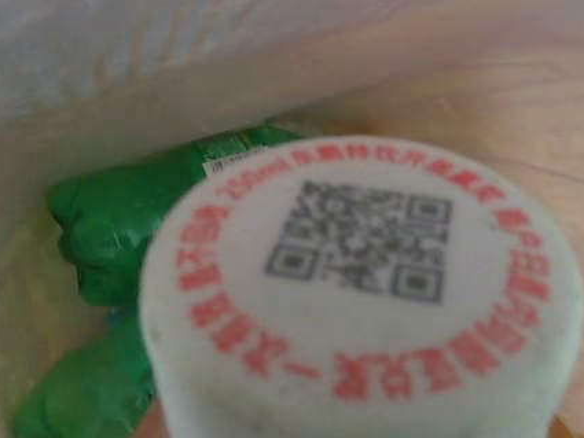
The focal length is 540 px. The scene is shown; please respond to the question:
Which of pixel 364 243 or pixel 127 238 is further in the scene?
pixel 127 238

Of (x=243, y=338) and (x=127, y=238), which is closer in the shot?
(x=243, y=338)

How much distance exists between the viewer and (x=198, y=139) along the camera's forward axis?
254 mm

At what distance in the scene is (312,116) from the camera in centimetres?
25.4

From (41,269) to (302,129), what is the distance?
0.148 meters

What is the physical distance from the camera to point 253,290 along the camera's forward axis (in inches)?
2.09

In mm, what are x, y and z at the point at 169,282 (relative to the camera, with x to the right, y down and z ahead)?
(-12, 6, 55)

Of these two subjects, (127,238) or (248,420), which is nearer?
(248,420)

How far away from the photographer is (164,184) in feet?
0.805

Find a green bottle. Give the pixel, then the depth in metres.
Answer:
[113, 238], 0.242 metres

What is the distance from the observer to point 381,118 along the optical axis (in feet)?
0.803

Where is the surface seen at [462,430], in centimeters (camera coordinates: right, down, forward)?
(1.4, 1.8, 4.3)

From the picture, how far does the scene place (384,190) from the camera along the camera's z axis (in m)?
0.063

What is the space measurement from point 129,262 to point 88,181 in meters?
0.045

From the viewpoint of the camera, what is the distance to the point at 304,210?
61mm

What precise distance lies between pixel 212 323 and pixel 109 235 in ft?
0.669

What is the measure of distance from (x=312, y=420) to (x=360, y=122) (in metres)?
0.217

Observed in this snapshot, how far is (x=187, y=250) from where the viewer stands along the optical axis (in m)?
0.058
